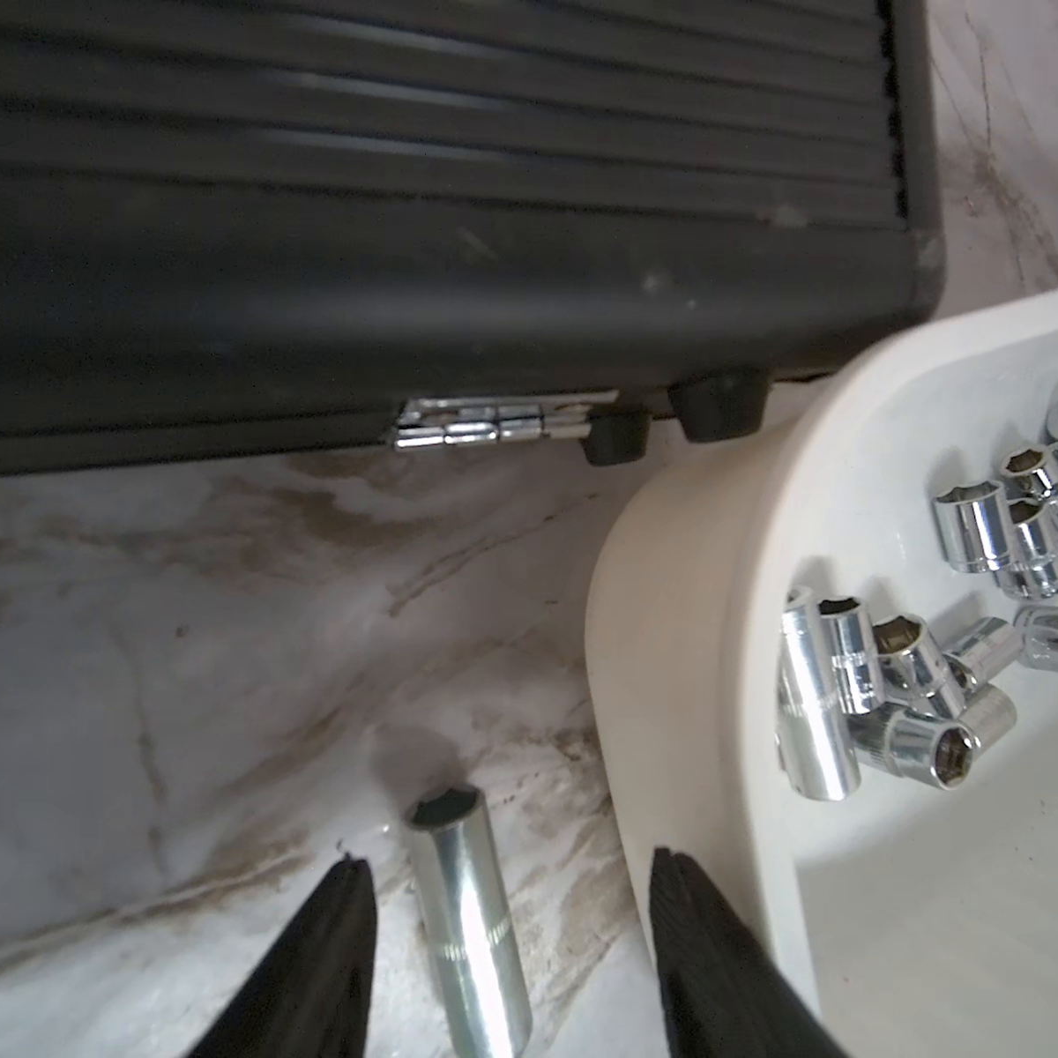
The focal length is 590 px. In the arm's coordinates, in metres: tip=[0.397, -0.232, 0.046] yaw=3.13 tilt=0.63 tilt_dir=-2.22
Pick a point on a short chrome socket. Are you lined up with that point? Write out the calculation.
Short chrome socket: pixel (917, 747)
Spot straight below the gripper: (477, 837)
Offset right in the picture ≈ 0.112 m
Offset up in the picture ≈ 0.005 m
Picture right, in the arm's axes = (cos(yaw), sin(yaw)) = (cos(3.13), sin(3.13)) = (-1.000, 0.012)
Picture up, in the arm's axes = (-sin(yaw), cos(yaw)) = (-0.012, -1.000)
Move = offset right × picture right + offset up × picture up = 0.112 × (-1.000, 0.012) + 0.005 × (-0.012, -1.000) = (-0.112, -0.004) m
Goal = tip + move = (0.397, -0.232) + (-0.112, -0.004) = (0.285, -0.236) m
Length of the move = √((-0.112)² + (-0.004)²) = 0.112 m
Lined up (within 0.02 m)? 0.112 ≥ 0.02, so no
